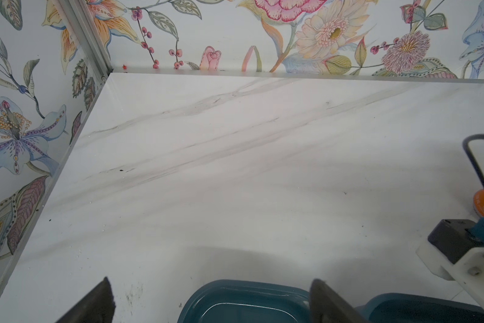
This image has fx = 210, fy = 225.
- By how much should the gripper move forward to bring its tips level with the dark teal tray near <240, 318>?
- approximately 9.1 centimeters
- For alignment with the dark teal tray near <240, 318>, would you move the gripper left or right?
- right
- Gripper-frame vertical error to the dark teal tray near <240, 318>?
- down 17.3 centimeters
